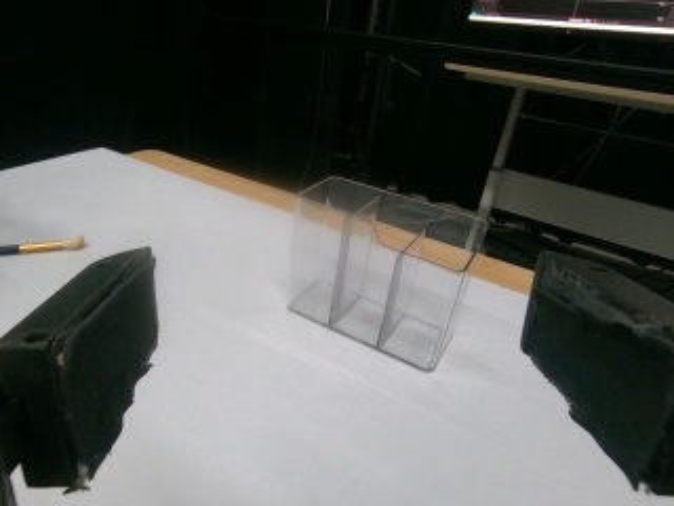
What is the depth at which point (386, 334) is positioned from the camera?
13.36 inches

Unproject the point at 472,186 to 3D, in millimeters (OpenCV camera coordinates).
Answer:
(607, -299, 2130)

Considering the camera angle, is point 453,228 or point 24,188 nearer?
point 453,228

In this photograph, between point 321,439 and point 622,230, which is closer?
point 321,439

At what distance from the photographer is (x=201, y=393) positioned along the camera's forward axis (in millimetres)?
288

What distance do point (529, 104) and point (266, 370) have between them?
1747 millimetres

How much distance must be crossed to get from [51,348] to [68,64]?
145.5 centimetres

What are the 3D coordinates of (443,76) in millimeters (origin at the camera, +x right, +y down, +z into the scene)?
(431, -721, 1920)

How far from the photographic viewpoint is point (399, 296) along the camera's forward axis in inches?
12.69

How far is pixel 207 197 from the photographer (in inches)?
22.03

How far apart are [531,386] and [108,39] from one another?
4.722 ft

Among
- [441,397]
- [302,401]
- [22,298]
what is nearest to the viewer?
[302,401]

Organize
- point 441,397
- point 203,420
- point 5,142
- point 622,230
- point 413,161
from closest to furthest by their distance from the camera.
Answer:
point 203,420 → point 441,397 → point 5,142 → point 622,230 → point 413,161

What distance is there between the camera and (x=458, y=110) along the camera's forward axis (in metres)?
1.976

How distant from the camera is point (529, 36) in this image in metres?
1.572

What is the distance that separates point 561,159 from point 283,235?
5.300ft

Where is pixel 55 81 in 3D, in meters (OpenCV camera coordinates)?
(-0.776, -0.475, 1.190)

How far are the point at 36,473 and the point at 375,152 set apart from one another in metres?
1.834

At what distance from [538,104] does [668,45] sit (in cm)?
39.3

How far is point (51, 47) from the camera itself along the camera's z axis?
1150mm

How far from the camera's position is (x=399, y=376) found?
329 mm

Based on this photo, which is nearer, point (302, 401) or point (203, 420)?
point (203, 420)

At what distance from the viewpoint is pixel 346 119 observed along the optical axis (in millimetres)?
1758
